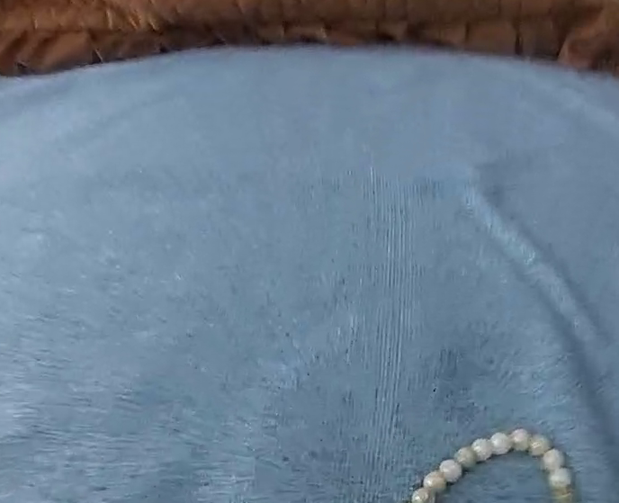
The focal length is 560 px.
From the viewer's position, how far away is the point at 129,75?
0.306m

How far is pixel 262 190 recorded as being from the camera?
21.3cm

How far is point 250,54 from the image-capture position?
1.026 feet

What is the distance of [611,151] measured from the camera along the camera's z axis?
236 millimetres

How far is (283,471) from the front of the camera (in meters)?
0.131

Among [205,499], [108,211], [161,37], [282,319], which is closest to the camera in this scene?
[205,499]

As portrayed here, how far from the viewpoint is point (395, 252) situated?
18.6 centimetres

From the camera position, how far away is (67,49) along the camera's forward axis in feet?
1.086

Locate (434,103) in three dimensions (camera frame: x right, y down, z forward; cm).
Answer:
(5.9, -7.5, 26.2)

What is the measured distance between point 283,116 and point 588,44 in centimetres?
21.1

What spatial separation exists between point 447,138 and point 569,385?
0.128 meters

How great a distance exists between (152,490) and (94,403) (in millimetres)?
35

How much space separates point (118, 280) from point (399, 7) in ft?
0.755

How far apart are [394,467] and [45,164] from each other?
20.9cm

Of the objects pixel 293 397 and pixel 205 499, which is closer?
pixel 205 499

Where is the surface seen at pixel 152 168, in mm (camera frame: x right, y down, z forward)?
(-66, -38, 229)

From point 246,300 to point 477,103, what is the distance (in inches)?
6.48

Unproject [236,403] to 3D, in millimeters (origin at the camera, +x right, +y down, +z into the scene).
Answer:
(-20, 41, 146)

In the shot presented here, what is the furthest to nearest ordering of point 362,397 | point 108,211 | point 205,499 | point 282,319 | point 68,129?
1. point 68,129
2. point 108,211
3. point 282,319
4. point 362,397
5. point 205,499

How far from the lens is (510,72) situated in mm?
294

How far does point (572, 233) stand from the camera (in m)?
0.193

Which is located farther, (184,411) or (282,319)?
(282,319)

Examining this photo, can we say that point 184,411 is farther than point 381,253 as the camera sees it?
No
